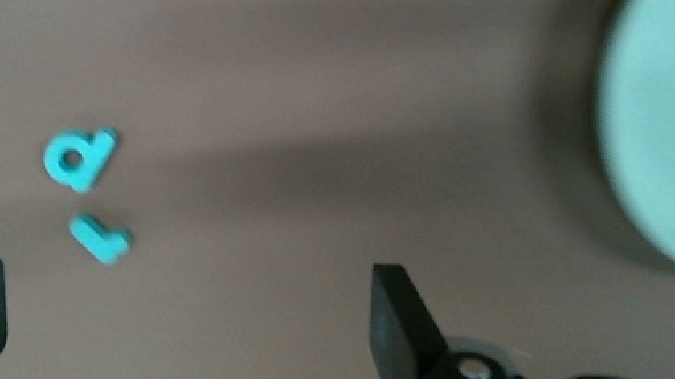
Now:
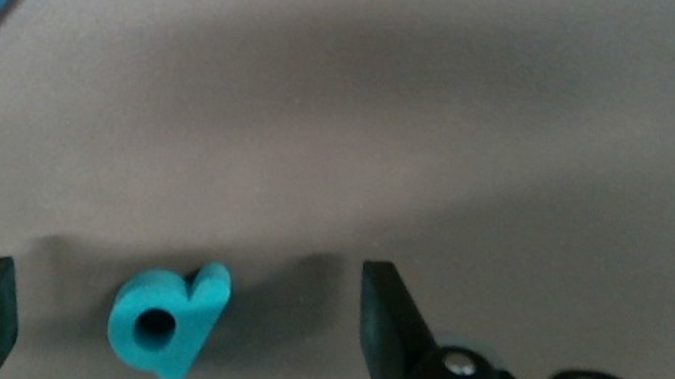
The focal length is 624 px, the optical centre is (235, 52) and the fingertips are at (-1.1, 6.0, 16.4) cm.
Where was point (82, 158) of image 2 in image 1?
[33, 62]
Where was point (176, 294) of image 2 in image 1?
[83, 142]
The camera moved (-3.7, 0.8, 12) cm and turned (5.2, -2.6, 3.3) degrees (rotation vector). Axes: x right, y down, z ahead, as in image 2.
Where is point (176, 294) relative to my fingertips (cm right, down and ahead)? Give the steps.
In image 1: (83, 142)
Lens distortion: small
Without the rotation = (83, 142) rotated by (-5.2, 2.6, -3.3) degrees = (117, 207)
Parallax in y = 207 − 294 = -87 px
Pixels from centre = 207 − 52 = 155 px
Depth = (focal length × move down − pixels from centre × move ahead) / parallax = (624 × 0.8 − 155 × 12) / (-87) = (499.2 − 1860) / (-87) = -1360.8 / (-87) = 15.6 cm
Right of the camera = (x − centre x) × depth / focal length = (176 − 235) × 15.6 / 624 = -1.5 cm
Down from the camera = (y − centre y) × depth / focal length = (294 − 52) × 15.6 / 624 = 6.0 cm
From the fingertips = (right, down, depth) − fingertips = (-1.5, 6.0, 15.6) − (-1.1, 6.0, 16.4) = (-0.4, 0.0, -0.8) cm
Between the fingers? yes
